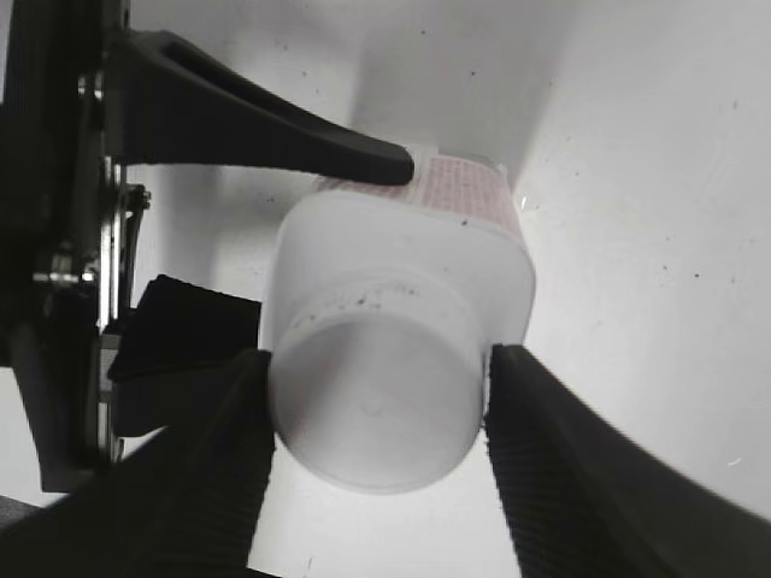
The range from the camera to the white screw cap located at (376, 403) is 4.0 in.
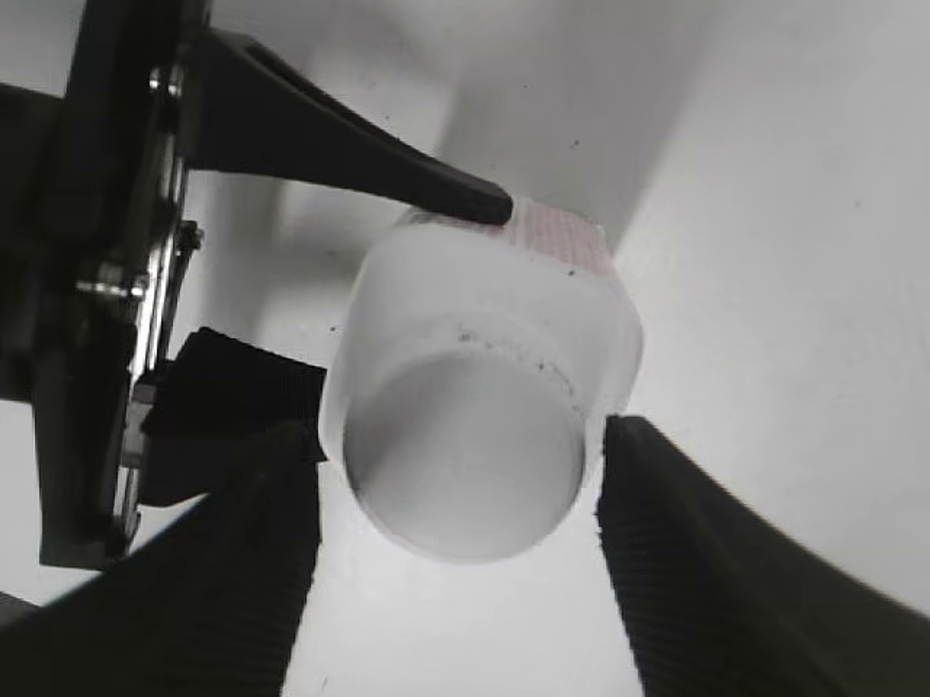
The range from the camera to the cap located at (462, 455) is 4.3 in.
